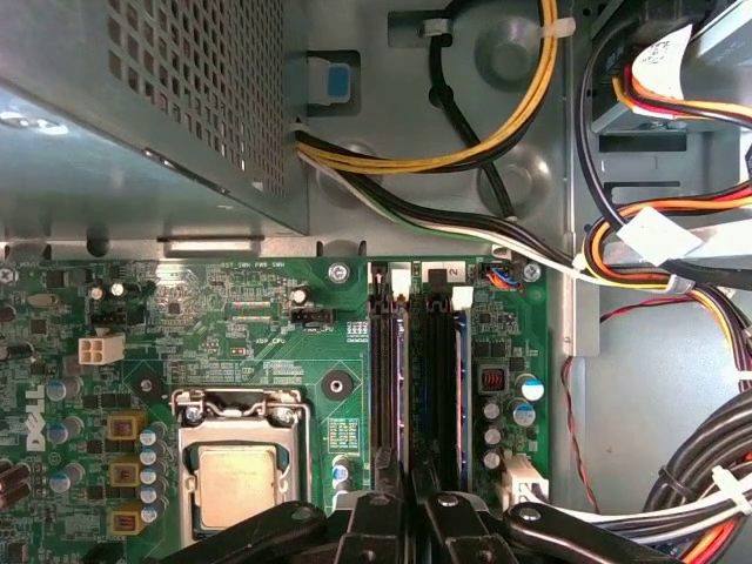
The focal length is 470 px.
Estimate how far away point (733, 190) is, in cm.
11.4
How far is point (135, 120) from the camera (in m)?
0.062
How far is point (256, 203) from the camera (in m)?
0.117
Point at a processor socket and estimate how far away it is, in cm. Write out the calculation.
Position in the image: (241, 482)
Edge pixels: (196, 487), (276, 487)
Size in pixels = 276 - 196 = 80 px
True size ≈ 3.1 cm
Depth = focal length * true size / size in pixels = 470 * 3.1 / 80 = 18.2 cm
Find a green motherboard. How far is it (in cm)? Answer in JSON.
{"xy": [236, 319], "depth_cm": 18.0}
